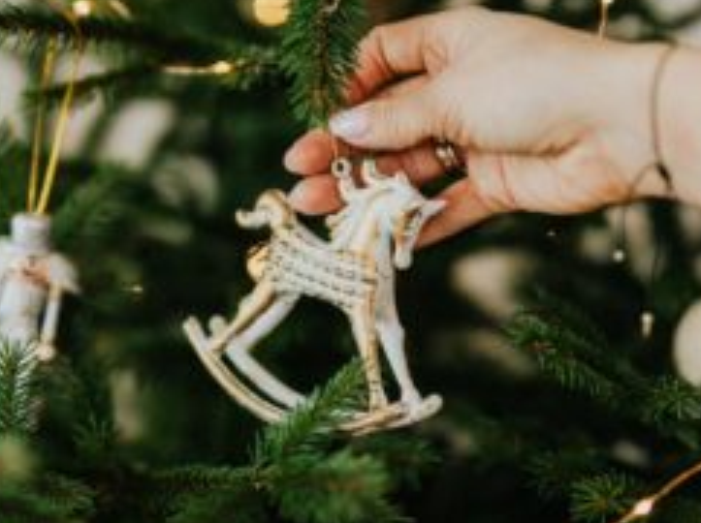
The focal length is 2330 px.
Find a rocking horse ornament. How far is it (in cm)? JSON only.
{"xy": [333, 283], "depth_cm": 85.8}
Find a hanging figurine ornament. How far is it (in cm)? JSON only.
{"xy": [30, 248], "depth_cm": 94.2}
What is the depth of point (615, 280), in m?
1.187
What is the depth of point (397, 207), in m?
0.859
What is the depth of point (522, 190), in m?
0.894
